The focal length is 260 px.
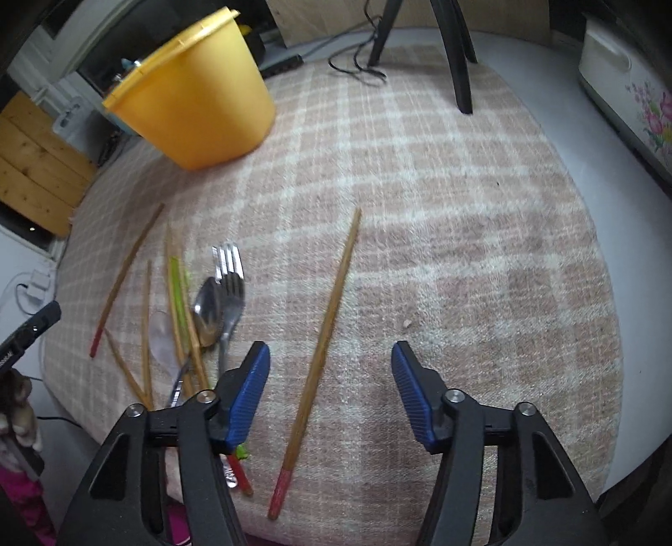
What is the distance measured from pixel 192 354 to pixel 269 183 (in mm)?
154

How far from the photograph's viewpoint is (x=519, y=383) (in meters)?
0.114

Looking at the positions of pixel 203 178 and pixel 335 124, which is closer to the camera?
pixel 335 124

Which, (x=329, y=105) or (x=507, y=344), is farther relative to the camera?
(x=329, y=105)

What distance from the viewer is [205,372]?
169mm

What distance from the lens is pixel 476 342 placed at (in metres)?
0.130

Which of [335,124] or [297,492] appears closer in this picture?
[297,492]

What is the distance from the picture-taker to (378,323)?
0.495 feet

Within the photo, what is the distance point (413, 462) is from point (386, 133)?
0.244 metres

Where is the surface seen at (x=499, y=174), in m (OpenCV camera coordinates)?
(0.128, -0.080, 0.154)

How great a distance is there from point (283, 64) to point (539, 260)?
389mm

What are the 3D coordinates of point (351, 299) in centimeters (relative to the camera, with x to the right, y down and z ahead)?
(1.3, 1.2, 16.0)

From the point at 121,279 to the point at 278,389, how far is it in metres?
0.252

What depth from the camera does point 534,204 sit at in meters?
0.139

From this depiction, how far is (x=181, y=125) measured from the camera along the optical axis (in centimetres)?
17.3

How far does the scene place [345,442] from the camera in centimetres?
13.4

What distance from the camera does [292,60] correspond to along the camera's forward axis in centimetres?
26.7
